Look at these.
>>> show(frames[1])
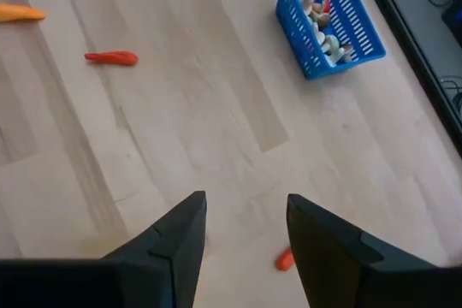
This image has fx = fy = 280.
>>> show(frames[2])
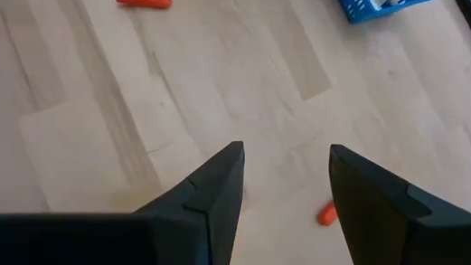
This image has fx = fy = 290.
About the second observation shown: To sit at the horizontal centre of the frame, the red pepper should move right.
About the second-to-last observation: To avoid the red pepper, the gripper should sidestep right.
